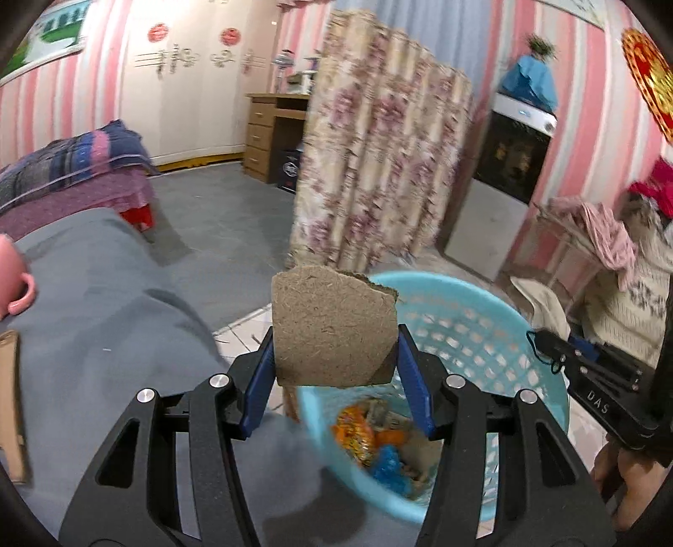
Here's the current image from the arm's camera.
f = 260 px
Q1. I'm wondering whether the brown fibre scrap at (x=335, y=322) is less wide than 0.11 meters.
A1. Yes.

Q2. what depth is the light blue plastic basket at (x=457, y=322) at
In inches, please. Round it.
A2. Around 11 inches.

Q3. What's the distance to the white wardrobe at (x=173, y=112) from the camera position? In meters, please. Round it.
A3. Around 1.71 meters.

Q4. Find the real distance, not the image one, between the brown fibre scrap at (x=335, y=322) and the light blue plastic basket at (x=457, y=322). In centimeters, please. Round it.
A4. Around 23 centimeters.

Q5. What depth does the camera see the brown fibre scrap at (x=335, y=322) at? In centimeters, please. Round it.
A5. Around 11 centimeters.

